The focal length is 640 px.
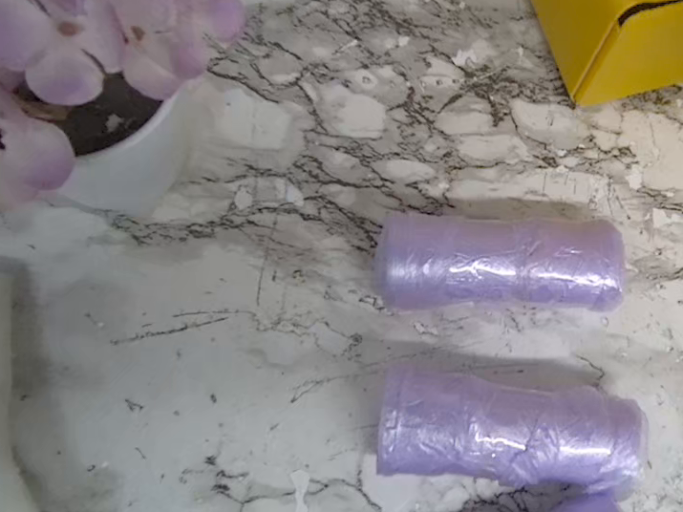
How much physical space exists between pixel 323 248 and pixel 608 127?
0.148 metres

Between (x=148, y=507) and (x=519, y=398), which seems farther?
(x=148, y=507)

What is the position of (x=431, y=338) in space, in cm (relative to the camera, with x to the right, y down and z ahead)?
(3.9, 3.3, 27.1)

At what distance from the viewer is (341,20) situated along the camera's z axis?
1.032ft

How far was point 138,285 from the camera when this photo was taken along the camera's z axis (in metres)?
0.280

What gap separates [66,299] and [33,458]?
52mm

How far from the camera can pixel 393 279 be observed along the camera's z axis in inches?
9.84

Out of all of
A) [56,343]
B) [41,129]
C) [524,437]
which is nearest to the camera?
[41,129]

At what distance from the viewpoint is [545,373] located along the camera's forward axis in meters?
0.265

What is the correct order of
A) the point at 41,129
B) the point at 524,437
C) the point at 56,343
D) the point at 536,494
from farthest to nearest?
the point at 56,343
the point at 536,494
the point at 524,437
the point at 41,129

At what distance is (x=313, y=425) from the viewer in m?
0.263

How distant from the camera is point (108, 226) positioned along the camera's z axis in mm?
287

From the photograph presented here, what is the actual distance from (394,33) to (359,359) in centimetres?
14.6

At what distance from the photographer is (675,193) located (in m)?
0.287

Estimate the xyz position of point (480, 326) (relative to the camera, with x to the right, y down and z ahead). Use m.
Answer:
(0.060, 0.029, 0.272)

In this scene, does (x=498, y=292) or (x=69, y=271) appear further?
(x=69, y=271)

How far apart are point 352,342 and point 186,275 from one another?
0.067 metres

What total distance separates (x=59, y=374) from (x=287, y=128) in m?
0.120

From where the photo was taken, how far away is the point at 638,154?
29.4 cm

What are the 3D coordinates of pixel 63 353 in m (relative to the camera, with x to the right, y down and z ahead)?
(-0.092, 0.032, 0.273)

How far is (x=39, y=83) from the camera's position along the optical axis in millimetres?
199

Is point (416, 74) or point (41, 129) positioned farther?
point (416, 74)

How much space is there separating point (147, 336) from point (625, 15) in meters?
0.218
